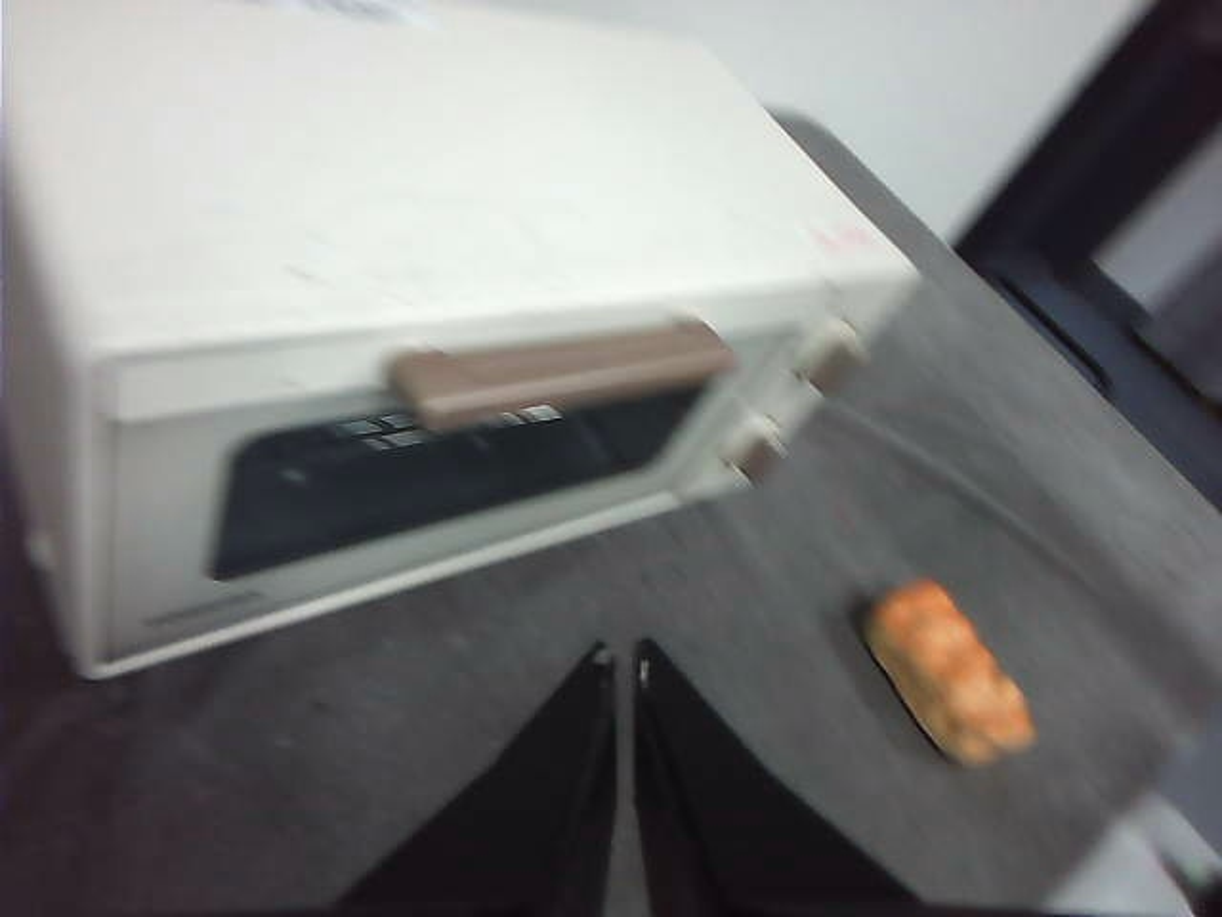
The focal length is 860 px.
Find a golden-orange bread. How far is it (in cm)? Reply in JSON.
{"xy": [965, 702], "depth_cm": 48.8}
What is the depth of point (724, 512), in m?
0.569
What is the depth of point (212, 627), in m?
0.349
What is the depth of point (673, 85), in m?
0.457
